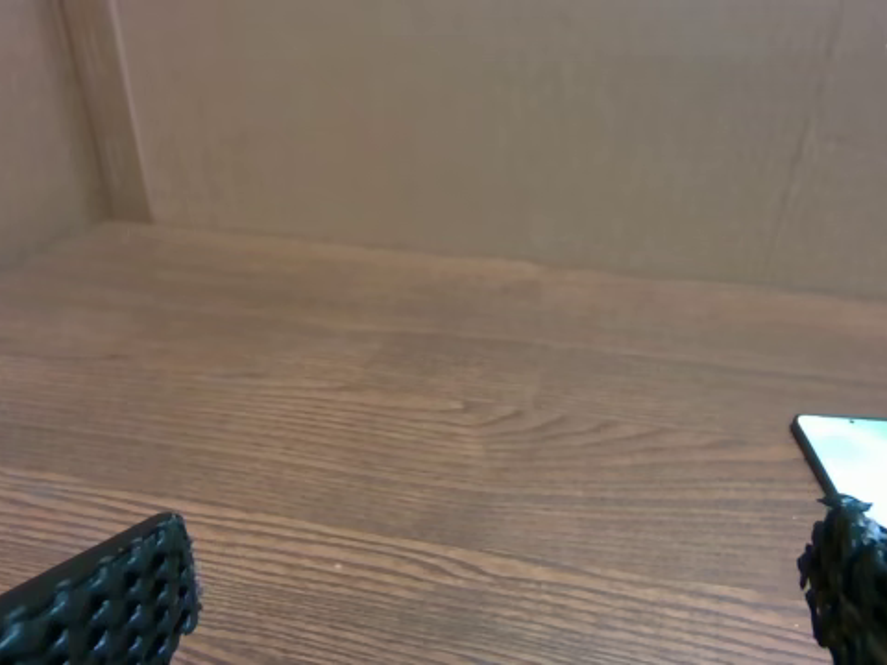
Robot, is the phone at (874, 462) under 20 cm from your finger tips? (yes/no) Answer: No
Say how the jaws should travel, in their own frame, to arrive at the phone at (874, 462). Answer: Right: 23.1 cm, then down: 15.1 cm, then forward: 21.2 cm
